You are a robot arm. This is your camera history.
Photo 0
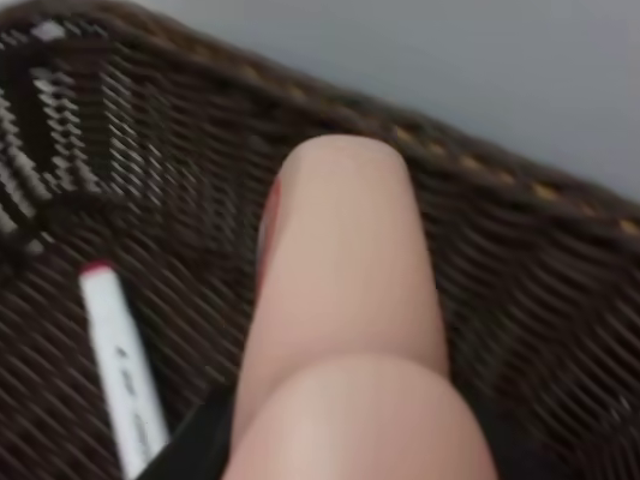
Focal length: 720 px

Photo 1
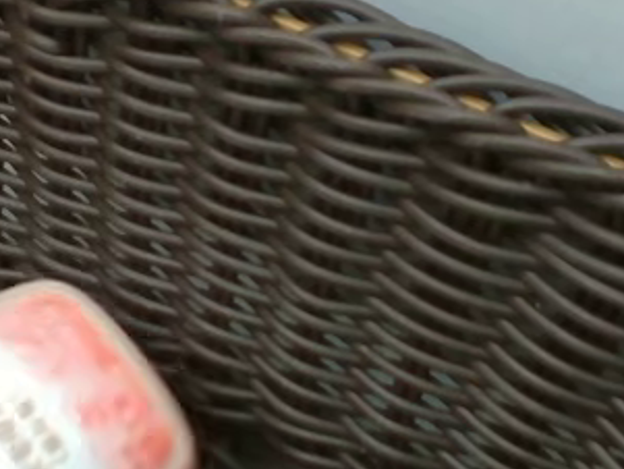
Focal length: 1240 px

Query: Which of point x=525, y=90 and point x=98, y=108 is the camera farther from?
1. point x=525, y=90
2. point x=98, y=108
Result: 2.
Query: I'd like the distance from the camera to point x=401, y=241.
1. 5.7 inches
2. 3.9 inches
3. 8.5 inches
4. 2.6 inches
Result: 3.
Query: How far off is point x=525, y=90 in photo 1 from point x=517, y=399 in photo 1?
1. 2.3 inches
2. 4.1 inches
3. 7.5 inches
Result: 1.
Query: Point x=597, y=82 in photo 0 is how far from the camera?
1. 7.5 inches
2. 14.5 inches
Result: 1.
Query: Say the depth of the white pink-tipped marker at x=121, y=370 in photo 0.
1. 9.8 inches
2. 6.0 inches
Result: 1.
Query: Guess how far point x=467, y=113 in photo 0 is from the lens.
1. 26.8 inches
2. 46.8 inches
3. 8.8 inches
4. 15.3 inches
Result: 3.
